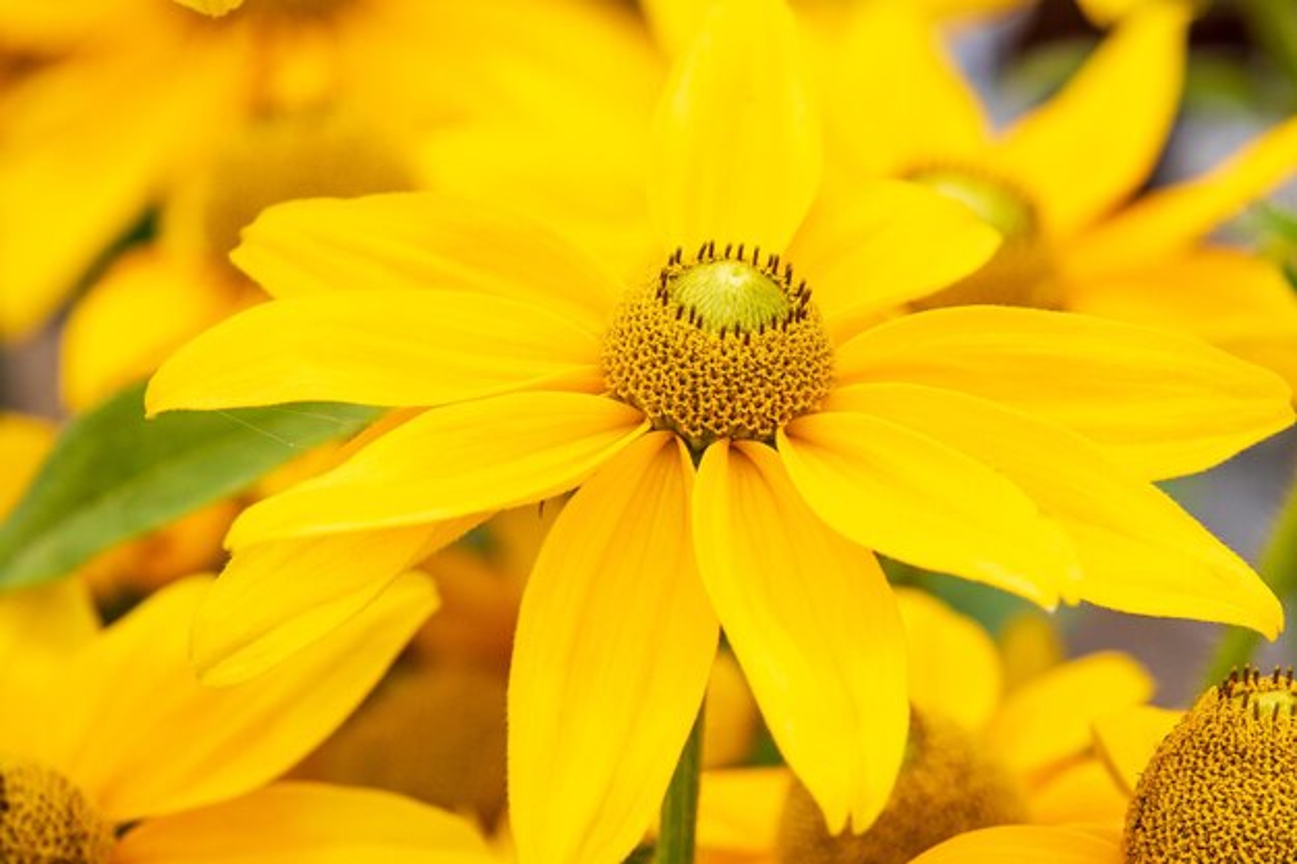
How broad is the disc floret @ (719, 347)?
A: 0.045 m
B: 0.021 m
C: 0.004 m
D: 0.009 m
B

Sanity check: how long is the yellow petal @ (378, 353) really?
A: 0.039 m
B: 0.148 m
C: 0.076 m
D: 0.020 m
A

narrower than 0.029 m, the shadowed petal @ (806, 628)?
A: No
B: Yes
B

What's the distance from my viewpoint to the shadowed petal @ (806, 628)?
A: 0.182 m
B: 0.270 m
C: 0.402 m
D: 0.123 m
B

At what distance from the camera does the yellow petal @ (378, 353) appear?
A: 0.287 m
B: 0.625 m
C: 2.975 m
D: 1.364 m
A

